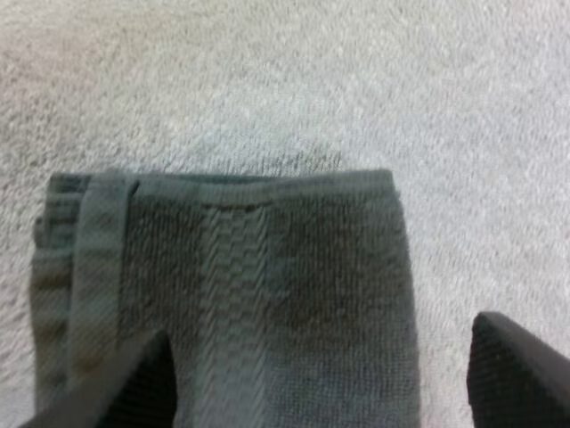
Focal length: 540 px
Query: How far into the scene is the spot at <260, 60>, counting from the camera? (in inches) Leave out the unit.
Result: 9.3
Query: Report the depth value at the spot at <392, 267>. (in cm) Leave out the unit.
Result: 19.4
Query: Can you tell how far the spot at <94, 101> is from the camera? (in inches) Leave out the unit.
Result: 9.3
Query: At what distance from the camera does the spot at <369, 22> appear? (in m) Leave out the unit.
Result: 0.235
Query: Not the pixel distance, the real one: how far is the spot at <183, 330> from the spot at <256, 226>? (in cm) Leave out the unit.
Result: 4.7
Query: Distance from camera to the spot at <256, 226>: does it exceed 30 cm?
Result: No.
